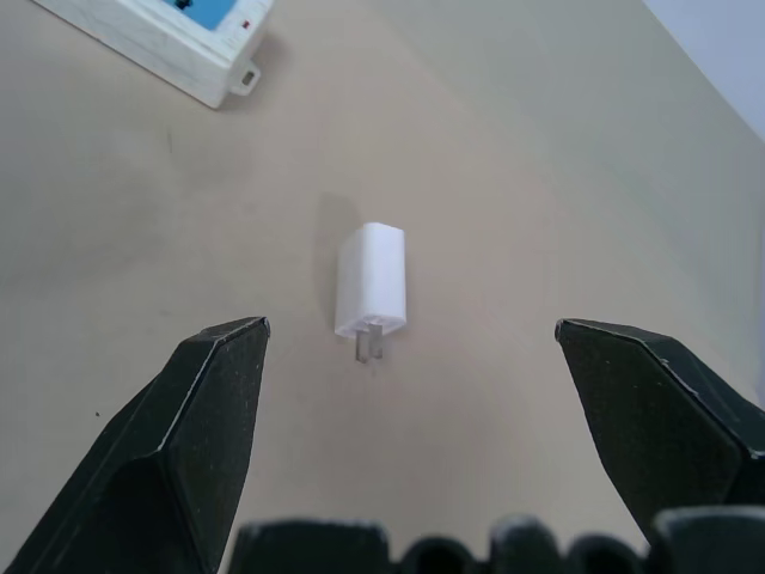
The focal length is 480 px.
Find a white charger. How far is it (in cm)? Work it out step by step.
Location: (372, 280)
Edges: (370, 223), (370, 358)
Size in pixels = 358 - 223 = 135 px
Physical size ≈ 6.3 cm
Depth = focal length * physical size / size in pixels = 480 * 6.3 / 135 = 22.4 cm
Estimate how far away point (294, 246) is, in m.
0.242
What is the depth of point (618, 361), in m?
0.079
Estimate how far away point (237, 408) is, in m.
0.082
